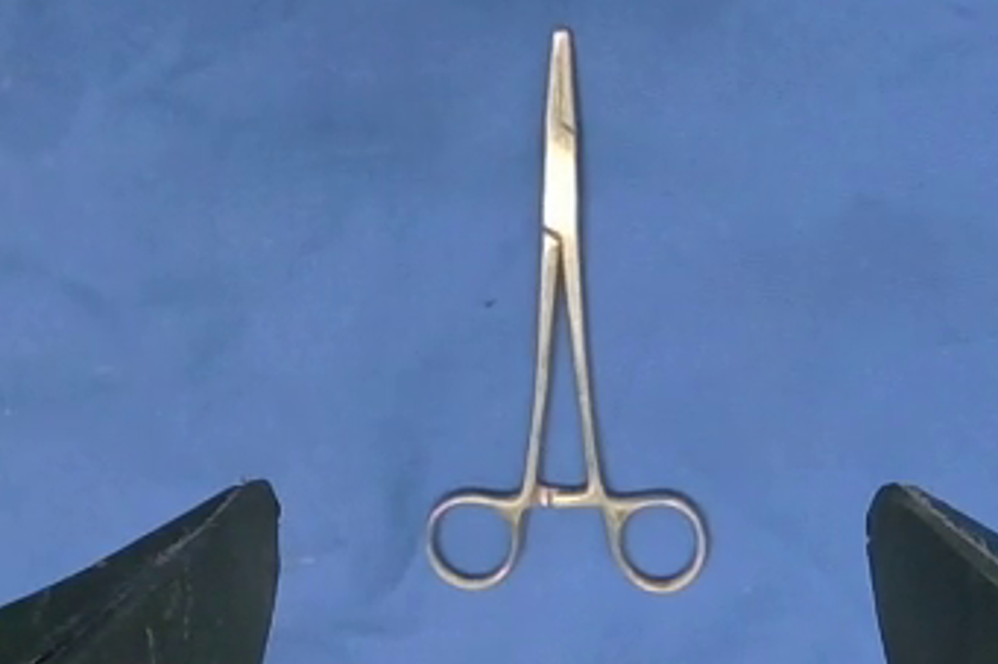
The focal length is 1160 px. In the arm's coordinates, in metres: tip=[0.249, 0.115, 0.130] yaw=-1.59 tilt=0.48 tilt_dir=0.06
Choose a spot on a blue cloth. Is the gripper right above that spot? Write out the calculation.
Blue cloth: at (95, 7)
Where the gripper would land: (600, 252)
Error right in the image ≈ -0.103 m
Error up in the image ≈ 0.054 m
Image right, in the arm's axes = (cos(yaw), sin(yaw)) = (cos(-1.59), sin(-1.59)) = (-0.019, -1.000)
Image up, in the arm's axes = (-sin(yaw), cos(yaw)) = (1.000, -0.019)
Move = error right · image right + error up · image up = -0.103 · (-0.019, -1.000) + 0.054 · (1.000, -0.019) = (0.056, 0.102) m
New position = tip + move = (0.249, 0.115) + (0.056, 0.102) = (0.305, 0.217) m
Distance to move = √(0.056² + 0.102²) = 0.116 m
Lined up (within 0.02 m)? 0.116 ≥ 0.02, so no
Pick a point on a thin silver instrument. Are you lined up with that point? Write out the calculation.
Thin silver instrument: at (563, 261)
Where the gripper would land: (600, 252)
Error right in the image ≈ -0.008 m
Error up in the image ≈ -0.002 m
Image right, in the arm's axes = (cos(yaw), sin(yaw)) = (cos(-1.59), sin(-1.59)) = (-0.019, -1.000)
Image up, in the arm's axes = (-sin(yaw), cos(yaw)) = (1.000, -0.019)
Move = error right · image right + error up · image up = -0.008 · (-0.019, -1.000) + (-0.002) · (1.000, -0.019) = (-0.002, 0.008) m
New position = tip + move = (0.249, 0.115) + (-0.002, 0.008) = (0.247, 0.123) m
Distance to move = √((-0.002)² + 0.008²) = 0.008 m
Lined up (within 0.02 m)? 0.008 < 0.02, so yes
